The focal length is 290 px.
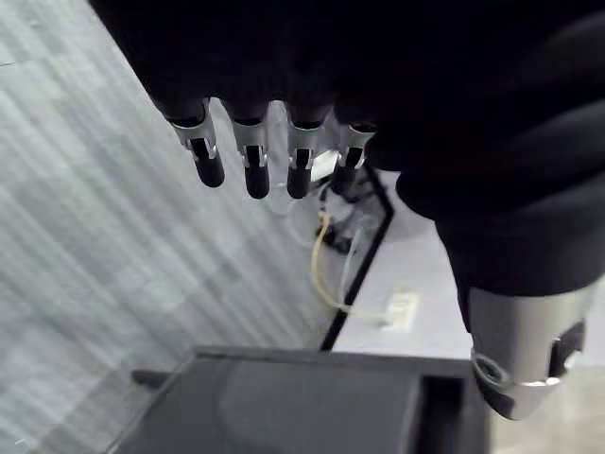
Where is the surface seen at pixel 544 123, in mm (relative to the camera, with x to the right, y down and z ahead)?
(40, -19, 48)

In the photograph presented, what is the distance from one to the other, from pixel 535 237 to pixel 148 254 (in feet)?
2.48

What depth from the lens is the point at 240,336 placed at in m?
0.79

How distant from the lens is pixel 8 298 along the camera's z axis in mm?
494

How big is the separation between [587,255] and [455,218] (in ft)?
0.12

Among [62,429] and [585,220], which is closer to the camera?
[585,220]

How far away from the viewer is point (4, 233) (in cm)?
50.6

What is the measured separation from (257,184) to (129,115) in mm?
719

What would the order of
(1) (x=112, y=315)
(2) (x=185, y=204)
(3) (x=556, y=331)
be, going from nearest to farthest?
(3) (x=556, y=331)
(1) (x=112, y=315)
(2) (x=185, y=204)

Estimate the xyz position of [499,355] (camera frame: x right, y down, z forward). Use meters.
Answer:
(0.073, 0.046, 0.109)

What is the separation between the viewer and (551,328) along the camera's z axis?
0.305 feet

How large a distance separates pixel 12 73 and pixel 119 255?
1.357ft

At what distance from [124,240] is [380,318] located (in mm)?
756

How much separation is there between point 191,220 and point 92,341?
341 mm

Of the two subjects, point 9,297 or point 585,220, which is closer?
point 585,220

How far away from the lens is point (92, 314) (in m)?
0.58

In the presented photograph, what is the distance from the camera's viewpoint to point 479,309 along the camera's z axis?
4.09 inches

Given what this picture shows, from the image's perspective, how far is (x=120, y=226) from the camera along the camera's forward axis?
0.65 meters

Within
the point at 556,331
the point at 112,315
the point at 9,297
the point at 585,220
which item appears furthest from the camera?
the point at 112,315

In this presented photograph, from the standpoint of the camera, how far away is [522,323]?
0.10 metres

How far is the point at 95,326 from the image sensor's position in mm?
575

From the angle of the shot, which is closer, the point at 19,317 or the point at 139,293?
the point at 19,317

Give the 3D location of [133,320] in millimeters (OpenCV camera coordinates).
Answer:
(-387, 188, 628)
